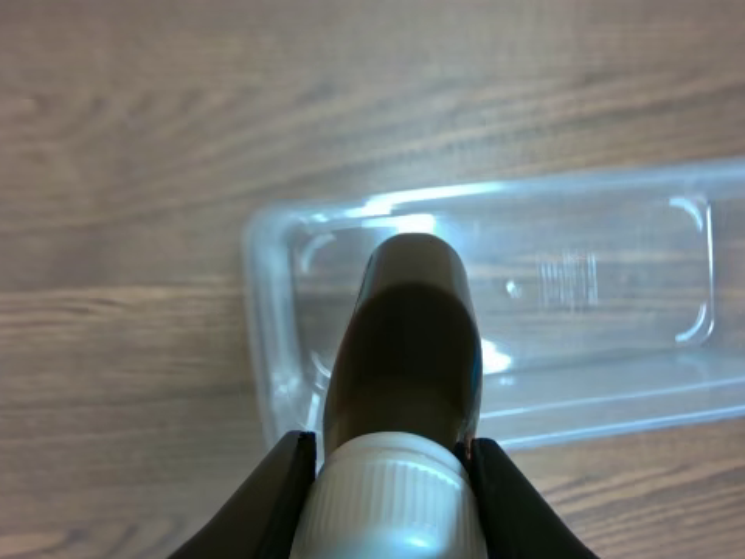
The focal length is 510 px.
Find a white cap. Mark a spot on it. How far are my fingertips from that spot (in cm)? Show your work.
Where the fingertips would meet: pixel (383, 459), depth ~ 9.5 cm
White cap: pixel (391, 502), depth ~ 6.9 cm
Ahead = object depth - fingertip depth = 6.9 - 9.5 = -2.6 cm
Right of the fingertips ~ 0.1 cm
Down from the fingertips ~ -0.3 cm
Total distance = sqrt(ahead**2 + right**2 + down**2) = sqrt((-2.6)**2 + 0.1**2 + (-0.3)**2) = 2.6 cm
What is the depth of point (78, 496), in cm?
33.4
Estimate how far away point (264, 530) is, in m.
0.063
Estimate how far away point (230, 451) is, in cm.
34.1
